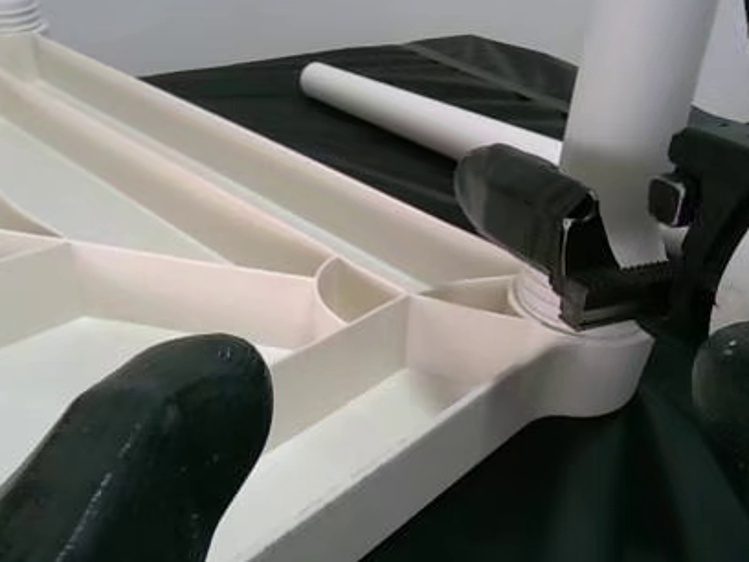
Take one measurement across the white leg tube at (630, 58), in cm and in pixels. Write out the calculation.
True span: about 2.9 cm
Edge pixels: (584, 48), (697, 73)
Apparent span = sqrt((697 - 584)^2 + (73 - 48)^2) = 116 px
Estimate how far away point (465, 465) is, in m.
0.204
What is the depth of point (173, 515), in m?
0.073
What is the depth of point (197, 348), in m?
0.086
